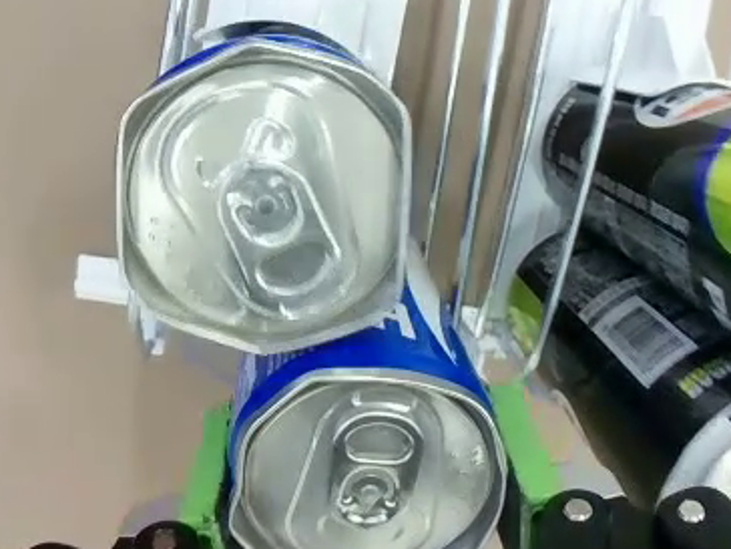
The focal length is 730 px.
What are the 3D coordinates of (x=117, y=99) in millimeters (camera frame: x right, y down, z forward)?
(-86, -60, 238)

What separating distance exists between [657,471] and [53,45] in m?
0.23

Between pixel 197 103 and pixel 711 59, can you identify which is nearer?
pixel 197 103

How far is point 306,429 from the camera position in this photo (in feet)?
0.39

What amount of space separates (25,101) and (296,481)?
0.18 meters

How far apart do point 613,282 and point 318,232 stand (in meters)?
0.13

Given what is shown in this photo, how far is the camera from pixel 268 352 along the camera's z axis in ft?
0.38

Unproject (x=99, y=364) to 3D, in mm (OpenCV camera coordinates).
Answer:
(-103, 37, 272)

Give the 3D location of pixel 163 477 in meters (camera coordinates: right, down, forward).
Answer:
(-0.084, 0.087, 0.292)

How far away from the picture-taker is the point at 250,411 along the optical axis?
0.12 meters

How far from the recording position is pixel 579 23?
243 millimetres

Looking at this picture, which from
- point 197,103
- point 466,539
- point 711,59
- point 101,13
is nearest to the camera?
point 197,103

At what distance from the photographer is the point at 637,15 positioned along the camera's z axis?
24.5cm

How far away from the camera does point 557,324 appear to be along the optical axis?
220mm

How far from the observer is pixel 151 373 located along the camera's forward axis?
10.82 inches

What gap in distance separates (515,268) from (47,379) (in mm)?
187

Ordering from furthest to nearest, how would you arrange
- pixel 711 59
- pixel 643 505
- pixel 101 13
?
pixel 711 59 > pixel 101 13 > pixel 643 505

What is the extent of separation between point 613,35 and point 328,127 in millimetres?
178

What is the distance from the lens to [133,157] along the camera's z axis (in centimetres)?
10.6

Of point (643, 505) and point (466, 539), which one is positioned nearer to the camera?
point (466, 539)

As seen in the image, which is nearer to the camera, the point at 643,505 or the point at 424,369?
the point at 424,369

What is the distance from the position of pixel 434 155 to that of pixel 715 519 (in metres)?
0.18

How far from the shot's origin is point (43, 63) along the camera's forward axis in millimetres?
231
